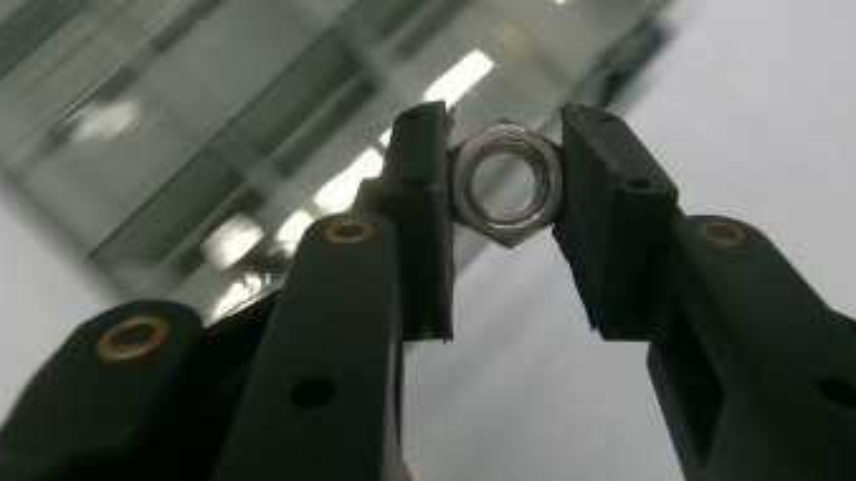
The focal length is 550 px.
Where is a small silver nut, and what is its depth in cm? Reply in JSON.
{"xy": [505, 140], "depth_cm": 9.8}
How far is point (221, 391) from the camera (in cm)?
6.8
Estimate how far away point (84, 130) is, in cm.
18.8
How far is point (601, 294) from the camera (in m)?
0.085
